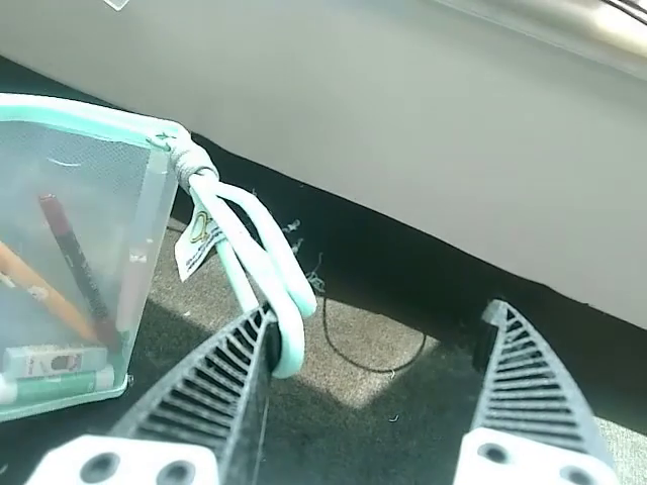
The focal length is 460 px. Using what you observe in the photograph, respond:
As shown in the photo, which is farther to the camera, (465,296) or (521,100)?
(465,296)

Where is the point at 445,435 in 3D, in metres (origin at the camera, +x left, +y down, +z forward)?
(-0.107, 0.169, 0.389)

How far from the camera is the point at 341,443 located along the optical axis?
1.235 feet

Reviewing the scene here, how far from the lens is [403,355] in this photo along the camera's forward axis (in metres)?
0.432

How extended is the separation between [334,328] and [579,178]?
0.249 meters

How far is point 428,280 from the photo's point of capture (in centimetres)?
49.1

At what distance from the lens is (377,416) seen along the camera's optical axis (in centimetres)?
39.3

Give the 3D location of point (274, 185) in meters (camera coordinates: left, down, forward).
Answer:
(0.053, -0.060, 0.555)

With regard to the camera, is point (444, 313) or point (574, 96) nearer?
point (574, 96)

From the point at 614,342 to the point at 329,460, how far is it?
1.037ft

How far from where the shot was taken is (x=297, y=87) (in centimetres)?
38.8

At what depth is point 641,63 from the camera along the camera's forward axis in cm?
30.0

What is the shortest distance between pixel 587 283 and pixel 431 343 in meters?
0.161

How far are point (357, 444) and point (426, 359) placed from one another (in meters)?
0.104

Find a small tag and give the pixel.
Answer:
[193,243]

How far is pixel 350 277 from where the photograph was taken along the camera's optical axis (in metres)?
0.483

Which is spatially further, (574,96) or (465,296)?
(465,296)

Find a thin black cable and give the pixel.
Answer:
(376, 371)

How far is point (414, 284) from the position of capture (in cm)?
48.7
